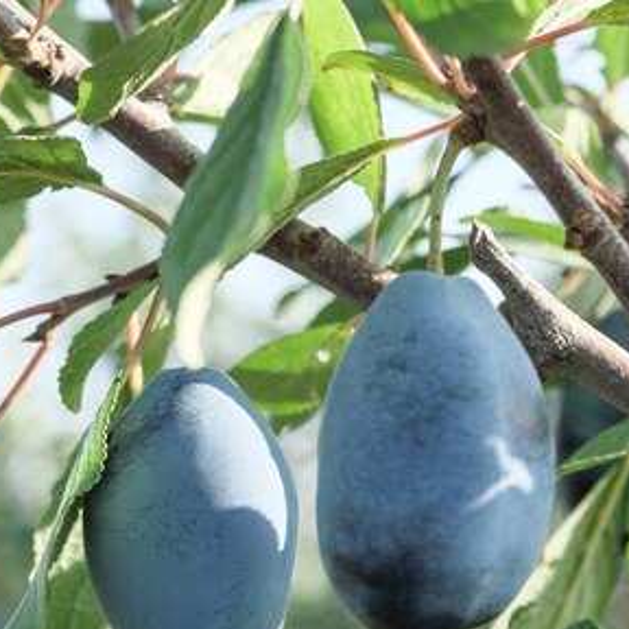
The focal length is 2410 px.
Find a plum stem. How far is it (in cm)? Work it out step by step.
Position in the image: (440, 202)
Edge pixels: (431, 269), (453, 132)
Size in the image = sqrt((453 - 431)**2 + (269 - 132)**2) = 139 px
Actual size ~ 2.0 cm
Depth = focal length * actual size / size in the image = 2410 * 2.0 / 139 = 34.7 cm
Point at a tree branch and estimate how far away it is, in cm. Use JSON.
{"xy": [601, 250], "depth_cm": 35.4}
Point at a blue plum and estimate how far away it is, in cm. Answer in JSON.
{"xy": [431, 464], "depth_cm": 32.2}
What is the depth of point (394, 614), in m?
0.328
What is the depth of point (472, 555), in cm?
32.4
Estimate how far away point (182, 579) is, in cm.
37.1
